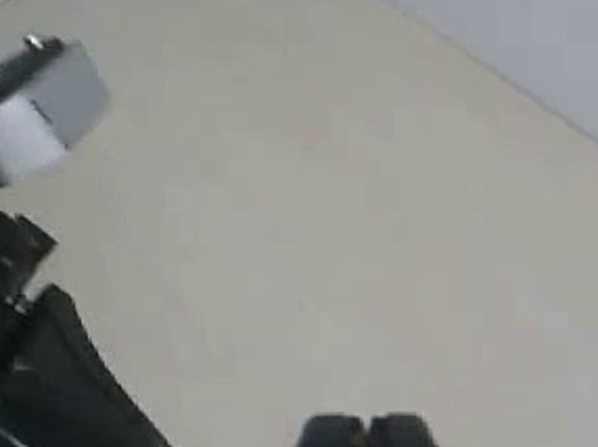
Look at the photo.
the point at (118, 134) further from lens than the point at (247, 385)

yep

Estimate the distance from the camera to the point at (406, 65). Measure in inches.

29.2 in

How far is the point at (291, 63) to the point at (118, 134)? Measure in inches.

5.5 in

